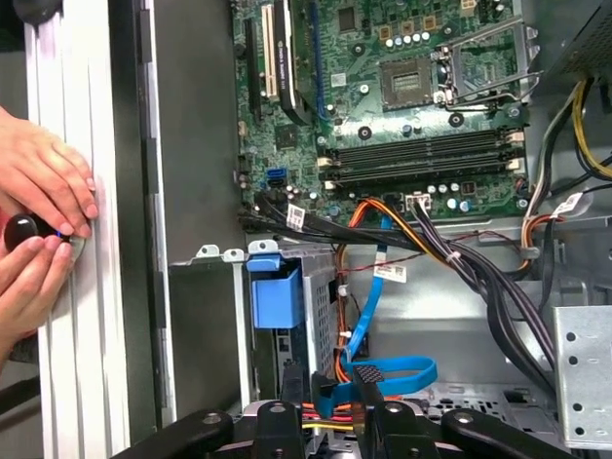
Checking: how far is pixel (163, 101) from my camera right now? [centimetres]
23 centimetres
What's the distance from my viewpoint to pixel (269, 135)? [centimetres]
36 centimetres
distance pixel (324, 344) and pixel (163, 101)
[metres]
0.18 metres
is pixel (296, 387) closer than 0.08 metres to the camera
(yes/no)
No
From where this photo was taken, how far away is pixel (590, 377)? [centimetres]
16 centimetres
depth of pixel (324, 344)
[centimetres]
24 centimetres
